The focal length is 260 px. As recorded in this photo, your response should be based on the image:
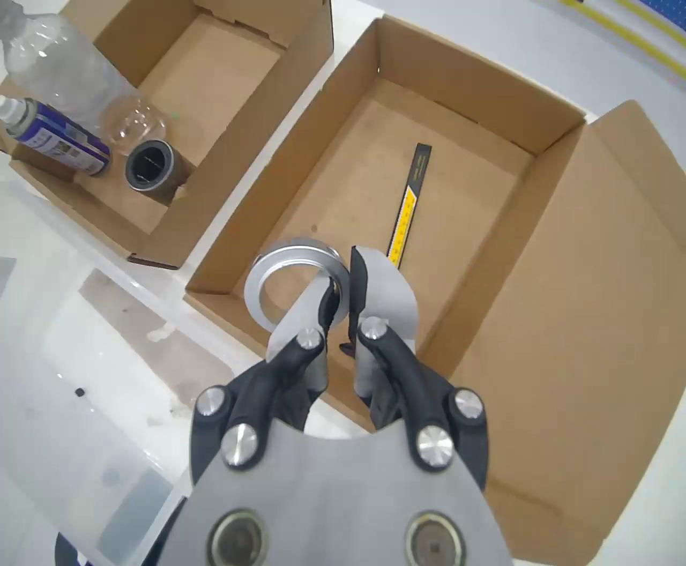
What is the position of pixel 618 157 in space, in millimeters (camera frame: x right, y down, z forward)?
(250, -104, 212)

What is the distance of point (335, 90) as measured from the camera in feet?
0.79

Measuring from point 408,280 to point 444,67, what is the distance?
21.3 centimetres

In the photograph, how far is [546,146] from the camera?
0.25 metres

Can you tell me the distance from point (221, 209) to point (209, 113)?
123mm

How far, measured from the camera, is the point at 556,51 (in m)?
1.21

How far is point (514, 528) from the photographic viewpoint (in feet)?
0.60

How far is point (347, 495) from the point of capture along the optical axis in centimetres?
5.0

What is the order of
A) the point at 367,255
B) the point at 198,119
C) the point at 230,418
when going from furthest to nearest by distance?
the point at 198,119
the point at 367,255
the point at 230,418

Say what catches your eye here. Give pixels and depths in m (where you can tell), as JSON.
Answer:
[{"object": "metal ring", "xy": [261, 279]}, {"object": "caliper", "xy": [412, 183], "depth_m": 0.267}]

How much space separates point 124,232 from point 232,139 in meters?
0.14

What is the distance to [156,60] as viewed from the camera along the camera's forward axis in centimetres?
30.9

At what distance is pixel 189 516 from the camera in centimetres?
4.7

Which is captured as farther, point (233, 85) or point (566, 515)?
point (233, 85)

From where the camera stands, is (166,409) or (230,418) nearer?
(230,418)

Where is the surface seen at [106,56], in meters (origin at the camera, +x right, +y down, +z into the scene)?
(-0.274, -0.252, 0.266)

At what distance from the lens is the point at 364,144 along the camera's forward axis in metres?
0.28

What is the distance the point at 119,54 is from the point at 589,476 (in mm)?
676
